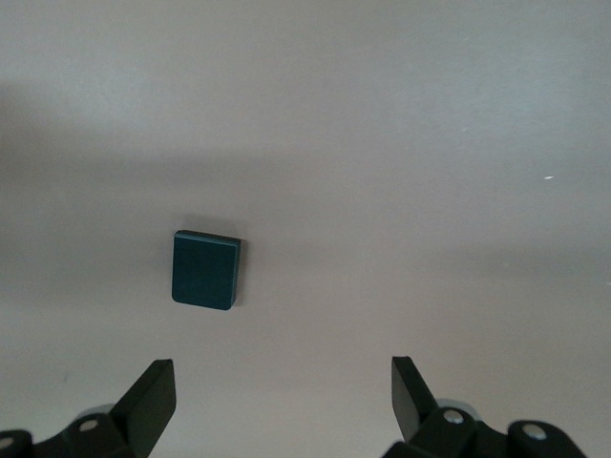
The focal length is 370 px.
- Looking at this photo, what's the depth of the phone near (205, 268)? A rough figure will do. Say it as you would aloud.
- Forty-one centimetres
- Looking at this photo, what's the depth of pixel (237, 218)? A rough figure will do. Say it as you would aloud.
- Forty-one centimetres
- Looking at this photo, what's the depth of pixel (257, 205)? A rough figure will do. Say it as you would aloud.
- Forty centimetres
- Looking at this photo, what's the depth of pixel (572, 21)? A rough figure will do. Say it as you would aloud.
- Thirty-three centimetres
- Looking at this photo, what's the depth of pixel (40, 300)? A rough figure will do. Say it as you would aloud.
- Forty-six centimetres
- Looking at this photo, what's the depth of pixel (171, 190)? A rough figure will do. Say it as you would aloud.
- Forty-one centimetres
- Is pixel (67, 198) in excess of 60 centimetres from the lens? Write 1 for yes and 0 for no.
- 0
